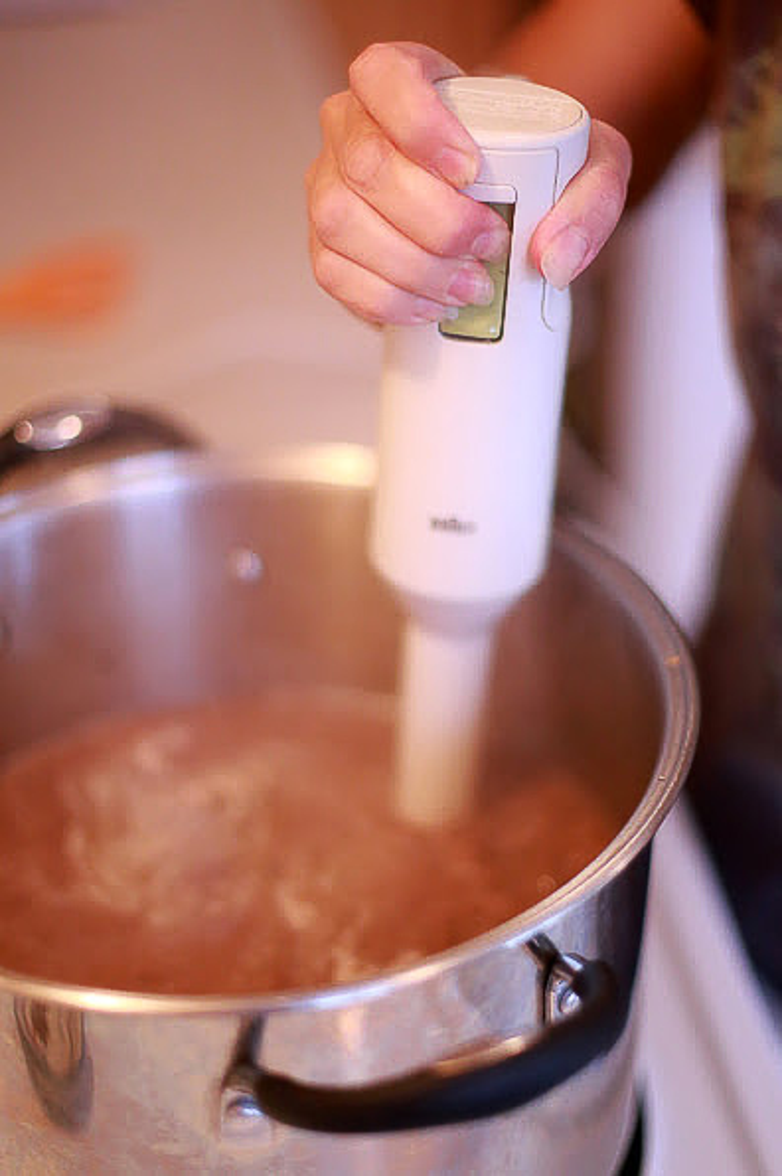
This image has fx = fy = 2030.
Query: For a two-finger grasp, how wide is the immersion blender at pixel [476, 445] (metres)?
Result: about 0.063 m
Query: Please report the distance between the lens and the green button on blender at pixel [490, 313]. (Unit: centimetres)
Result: about 69.4 cm
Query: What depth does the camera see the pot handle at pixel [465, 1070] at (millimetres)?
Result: about 630 mm
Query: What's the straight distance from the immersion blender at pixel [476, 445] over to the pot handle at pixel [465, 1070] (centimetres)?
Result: about 22.5 cm
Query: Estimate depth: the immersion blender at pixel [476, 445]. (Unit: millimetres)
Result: about 730 mm
